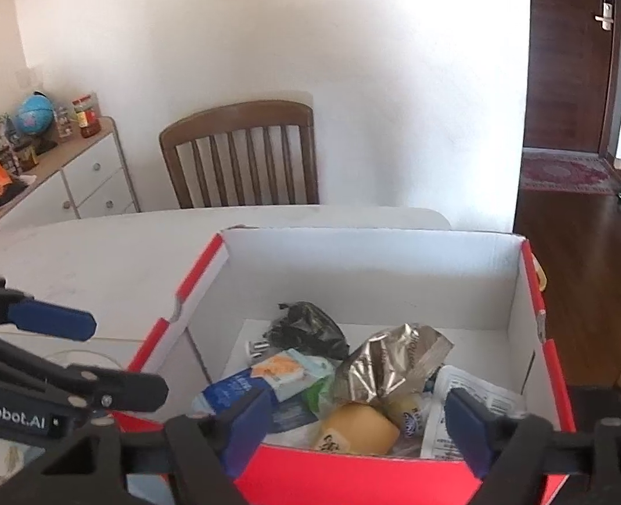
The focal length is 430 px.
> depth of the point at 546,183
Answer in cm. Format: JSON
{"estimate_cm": 222.7}
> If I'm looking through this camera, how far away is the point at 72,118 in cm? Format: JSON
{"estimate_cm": 130.3}
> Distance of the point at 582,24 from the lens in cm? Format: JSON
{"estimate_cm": 207.8}
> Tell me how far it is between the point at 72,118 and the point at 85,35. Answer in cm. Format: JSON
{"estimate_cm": 30.1}
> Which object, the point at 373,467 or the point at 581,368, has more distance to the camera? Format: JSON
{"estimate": "point at 581,368"}
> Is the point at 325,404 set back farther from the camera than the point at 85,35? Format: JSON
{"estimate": false}
